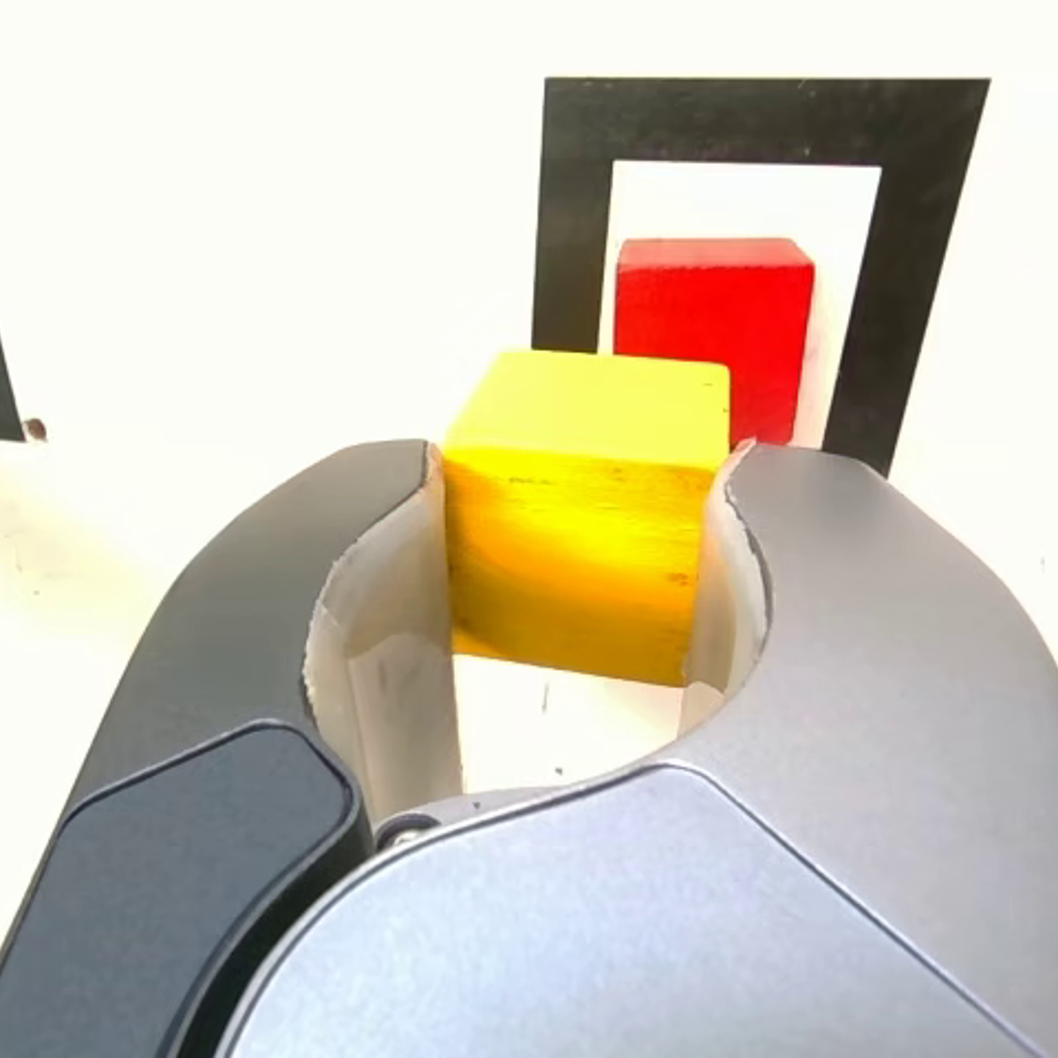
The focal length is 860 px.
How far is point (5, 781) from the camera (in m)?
0.376
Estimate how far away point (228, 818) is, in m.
0.067
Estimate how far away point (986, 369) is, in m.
0.212
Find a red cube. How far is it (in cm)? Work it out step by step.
Location: (726, 303)
Opposite edges: (616, 334), (803, 342)
Span in pixels = sqrt((803 - 616)^2 + (342 - 334)^2) = 187 px
True span ≈ 3.9 cm
Distance = focal length * true span / span in pixels = 860 * 3.9 / 187 = 17.9 cm
